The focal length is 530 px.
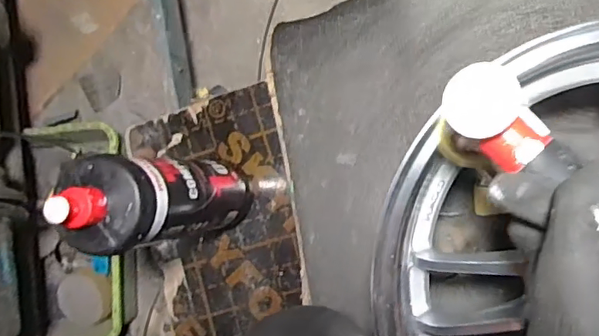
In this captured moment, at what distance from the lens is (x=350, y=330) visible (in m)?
0.35

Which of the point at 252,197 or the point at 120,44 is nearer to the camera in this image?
the point at 252,197

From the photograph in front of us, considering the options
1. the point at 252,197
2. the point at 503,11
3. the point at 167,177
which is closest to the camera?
the point at 167,177

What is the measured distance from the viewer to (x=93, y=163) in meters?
0.45

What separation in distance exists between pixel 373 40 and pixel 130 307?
0.57m

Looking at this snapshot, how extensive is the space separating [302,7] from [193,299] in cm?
46.8

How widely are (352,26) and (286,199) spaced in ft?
0.73

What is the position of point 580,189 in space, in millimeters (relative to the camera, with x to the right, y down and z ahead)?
(134, 10, 233)

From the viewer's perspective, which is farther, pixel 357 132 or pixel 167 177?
pixel 357 132

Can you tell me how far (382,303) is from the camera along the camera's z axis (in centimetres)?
40.8

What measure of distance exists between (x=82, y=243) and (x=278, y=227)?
24.7cm

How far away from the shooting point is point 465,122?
0.936 ft

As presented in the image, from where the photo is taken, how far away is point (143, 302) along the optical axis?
904 mm

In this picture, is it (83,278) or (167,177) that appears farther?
(83,278)

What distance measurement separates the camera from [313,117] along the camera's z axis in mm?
623

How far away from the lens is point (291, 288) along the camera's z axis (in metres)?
0.65

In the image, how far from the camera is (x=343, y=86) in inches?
24.00

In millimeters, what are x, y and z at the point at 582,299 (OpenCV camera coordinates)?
(121, 56, 211)

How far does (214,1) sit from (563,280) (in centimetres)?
77.0

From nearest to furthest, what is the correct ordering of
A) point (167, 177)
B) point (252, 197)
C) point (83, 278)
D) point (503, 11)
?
1. point (167, 177)
2. point (503, 11)
3. point (252, 197)
4. point (83, 278)

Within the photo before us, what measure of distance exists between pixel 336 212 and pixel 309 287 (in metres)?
0.09

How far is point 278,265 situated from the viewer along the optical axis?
25.62 inches

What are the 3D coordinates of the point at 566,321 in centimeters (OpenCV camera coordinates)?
(11.3, 6.5, 21.1)
